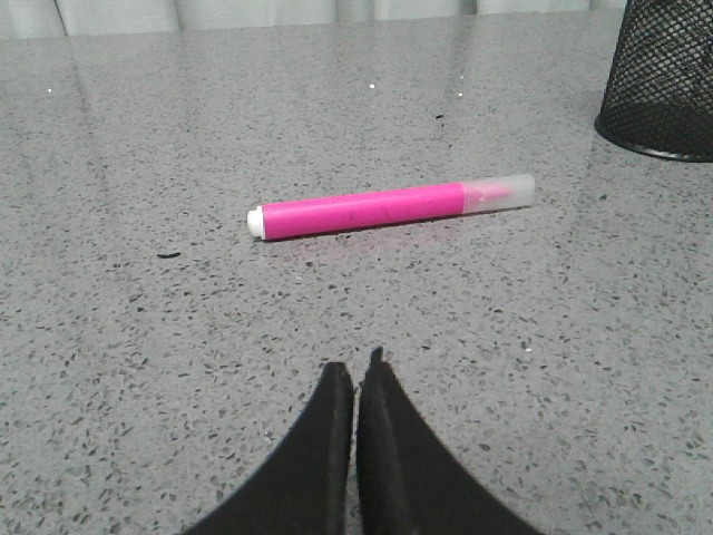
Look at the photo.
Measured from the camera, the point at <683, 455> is 15.3 centimetres away.
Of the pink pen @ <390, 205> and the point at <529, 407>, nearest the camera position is the point at <529, 407>.
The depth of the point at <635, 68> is 29.2 centimetres.
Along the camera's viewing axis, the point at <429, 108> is 37.0 centimetres out.
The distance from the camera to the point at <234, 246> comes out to 23.9 centimetres.
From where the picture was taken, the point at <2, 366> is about 18.4 centimetres away.
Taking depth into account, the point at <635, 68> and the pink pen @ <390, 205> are 15.9 centimetres apart.
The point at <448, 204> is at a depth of 25.0 centimetres.
